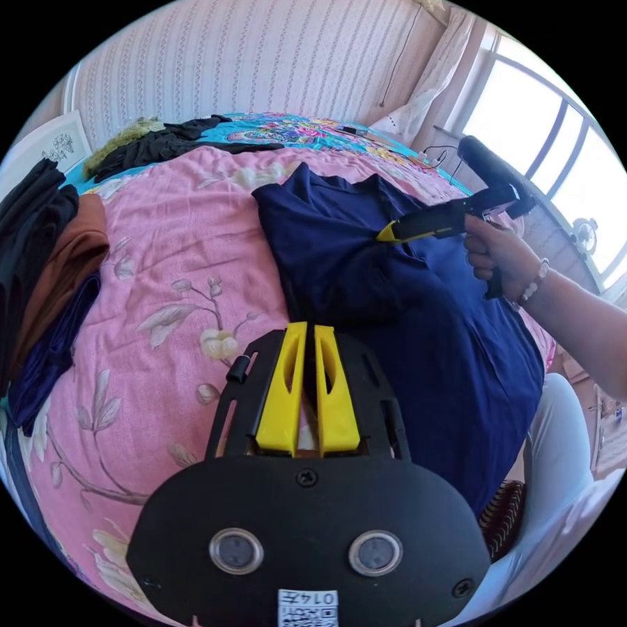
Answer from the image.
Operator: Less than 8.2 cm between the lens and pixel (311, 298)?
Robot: Nope.
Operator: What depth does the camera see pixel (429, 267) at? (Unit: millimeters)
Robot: Its depth is about 257 mm.
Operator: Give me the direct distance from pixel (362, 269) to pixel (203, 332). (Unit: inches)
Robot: I'd say 7 in.
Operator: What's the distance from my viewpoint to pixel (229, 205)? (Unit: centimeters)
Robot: I'd say 25 cm.
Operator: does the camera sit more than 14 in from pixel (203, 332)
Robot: Nope.
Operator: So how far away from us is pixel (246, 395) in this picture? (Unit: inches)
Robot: It's 3 in away.
